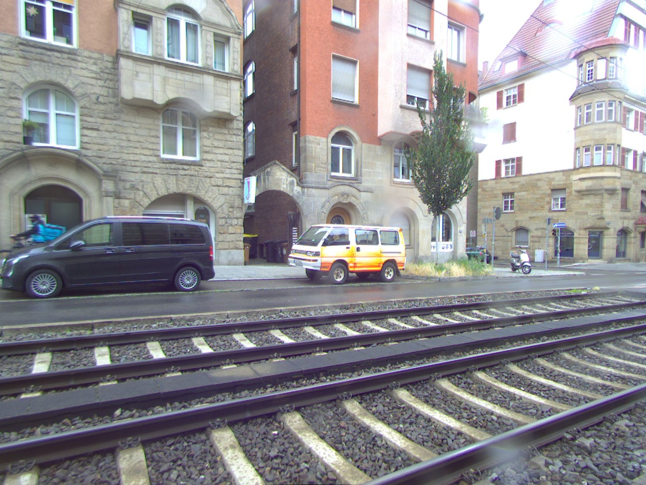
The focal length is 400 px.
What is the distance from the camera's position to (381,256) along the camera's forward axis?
1426cm

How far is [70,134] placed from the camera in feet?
44.0

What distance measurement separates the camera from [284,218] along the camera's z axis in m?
19.6

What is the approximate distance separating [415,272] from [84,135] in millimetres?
12888

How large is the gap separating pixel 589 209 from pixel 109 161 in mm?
34689

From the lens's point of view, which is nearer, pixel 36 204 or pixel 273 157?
pixel 36 204

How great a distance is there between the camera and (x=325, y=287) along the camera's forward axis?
12.9 meters

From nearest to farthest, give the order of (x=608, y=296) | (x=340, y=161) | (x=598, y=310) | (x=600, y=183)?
1. (x=598, y=310)
2. (x=608, y=296)
3. (x=340, y=161)
4. (x=600, y=183)

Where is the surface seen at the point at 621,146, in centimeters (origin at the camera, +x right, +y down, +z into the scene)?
(2549, -782, 3451)

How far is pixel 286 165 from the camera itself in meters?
19.2

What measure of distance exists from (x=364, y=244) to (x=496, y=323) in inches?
259

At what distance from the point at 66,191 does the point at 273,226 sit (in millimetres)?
9525

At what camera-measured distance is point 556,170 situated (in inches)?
1375

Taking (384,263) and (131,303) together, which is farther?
(384,263)

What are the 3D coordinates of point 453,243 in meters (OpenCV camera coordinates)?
(7.58, 0.06, 23.38)

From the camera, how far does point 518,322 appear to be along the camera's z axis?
286 inches

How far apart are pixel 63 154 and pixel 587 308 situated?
1580 centimetres

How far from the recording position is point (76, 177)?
13180 mm

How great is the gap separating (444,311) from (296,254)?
19.0 ft

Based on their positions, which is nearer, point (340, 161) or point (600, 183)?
point (340, 161)

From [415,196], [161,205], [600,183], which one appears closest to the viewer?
[161,205]

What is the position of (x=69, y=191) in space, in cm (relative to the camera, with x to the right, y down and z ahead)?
(-873, -167, 1351)

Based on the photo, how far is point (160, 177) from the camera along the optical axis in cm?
1453
